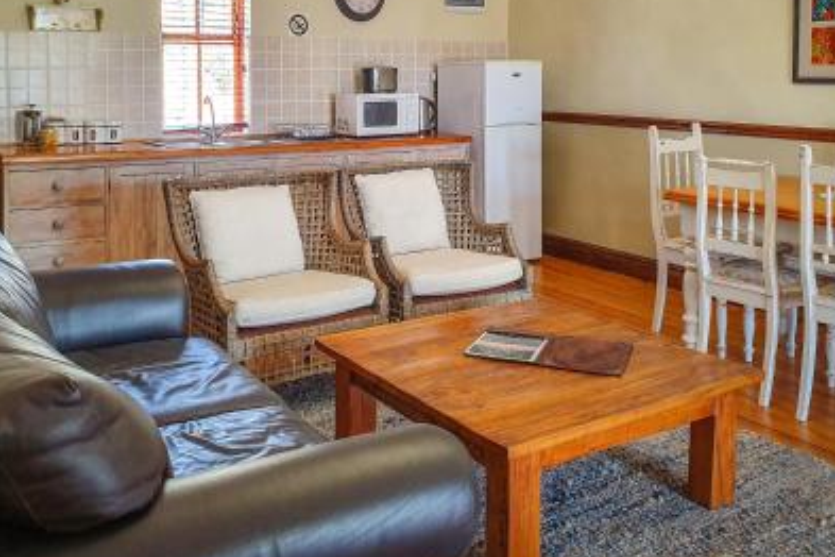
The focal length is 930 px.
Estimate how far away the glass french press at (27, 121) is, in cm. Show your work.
Opposite edges: (28, 104), (28, 144)
Actual size ≈ 20.9 cm
Apparent size = 144 - 104 = 40 px
Depth = focal length · actual size / apparent size = 930 · 20.9 / 40 = 485.9 cm
